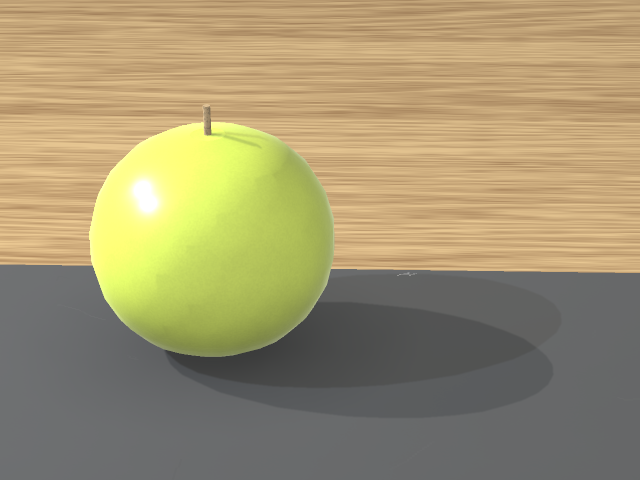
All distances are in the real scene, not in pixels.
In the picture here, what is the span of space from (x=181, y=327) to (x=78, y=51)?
276.2 centimetres

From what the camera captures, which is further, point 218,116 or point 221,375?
point 218,116

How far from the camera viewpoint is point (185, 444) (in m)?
0.886

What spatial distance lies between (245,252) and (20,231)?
2225mm

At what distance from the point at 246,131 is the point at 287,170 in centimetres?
2.3

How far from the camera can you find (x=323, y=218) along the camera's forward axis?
3.034ft

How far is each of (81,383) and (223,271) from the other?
0.067 meters

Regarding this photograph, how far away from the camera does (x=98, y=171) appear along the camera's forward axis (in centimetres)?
326.1

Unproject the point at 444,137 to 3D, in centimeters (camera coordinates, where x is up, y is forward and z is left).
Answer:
(12.2, 333.0, -14.8)

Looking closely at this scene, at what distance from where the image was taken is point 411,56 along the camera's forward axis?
11.790 feet

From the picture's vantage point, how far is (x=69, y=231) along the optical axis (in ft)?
10.173

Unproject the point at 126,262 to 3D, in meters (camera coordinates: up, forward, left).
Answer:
(-0.007, 0.909, 0.063)

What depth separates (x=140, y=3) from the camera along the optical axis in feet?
12.530

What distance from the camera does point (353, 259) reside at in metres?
3.009

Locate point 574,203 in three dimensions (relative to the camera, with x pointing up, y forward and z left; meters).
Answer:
(0.041, 3.134, -0.285)

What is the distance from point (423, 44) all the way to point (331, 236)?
8.922ft

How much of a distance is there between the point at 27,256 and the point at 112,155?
0.300 m

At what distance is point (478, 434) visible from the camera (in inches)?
34.91

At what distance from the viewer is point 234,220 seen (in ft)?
2.954

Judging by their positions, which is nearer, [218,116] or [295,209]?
[295,209]
